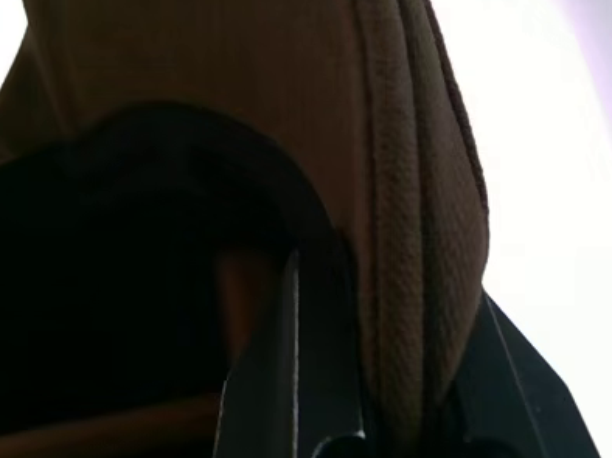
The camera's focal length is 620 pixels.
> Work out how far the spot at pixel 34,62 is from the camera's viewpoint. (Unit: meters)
Close to 0.141 m.
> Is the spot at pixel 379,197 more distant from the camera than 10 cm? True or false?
False
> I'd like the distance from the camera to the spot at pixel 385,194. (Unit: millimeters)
The camera is 62 mm from the spot at pixel 385,194.
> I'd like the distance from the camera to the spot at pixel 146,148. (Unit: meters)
It's roughly 0.130 m from the lens.
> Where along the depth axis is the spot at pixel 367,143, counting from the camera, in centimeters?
I'd say 6.3 cm.
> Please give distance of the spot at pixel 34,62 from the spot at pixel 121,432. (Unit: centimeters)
Straight line: 9.4 cm.
